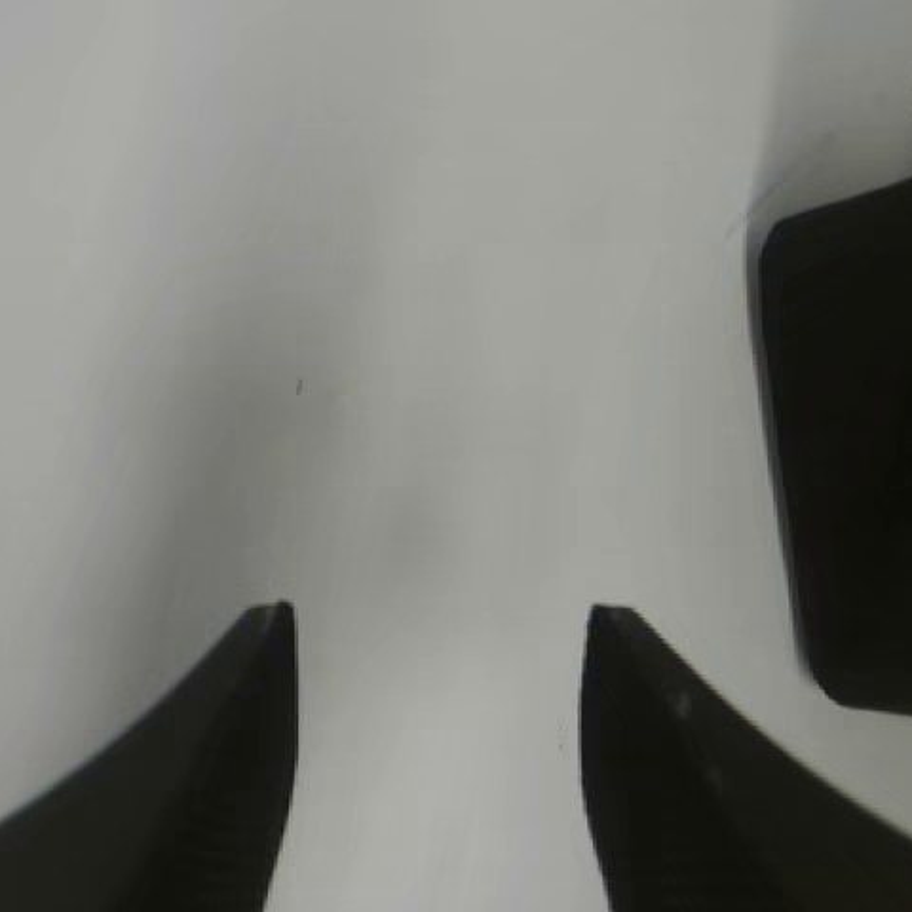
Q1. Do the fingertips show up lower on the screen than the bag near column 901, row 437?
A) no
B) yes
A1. B

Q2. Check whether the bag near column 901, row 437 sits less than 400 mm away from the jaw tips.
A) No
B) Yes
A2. B

